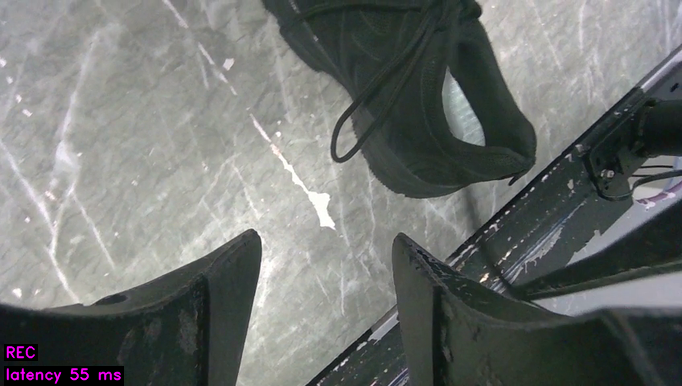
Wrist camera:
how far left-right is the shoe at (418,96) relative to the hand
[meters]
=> The horizontal offset in the image from the tool tip to the shoe at (418,96) is 0.051 metres right.
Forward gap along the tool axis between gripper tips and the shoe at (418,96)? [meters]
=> The forward distance from the fingertips along the tool axis to the shoe at (418,96) is 0.094 metres.
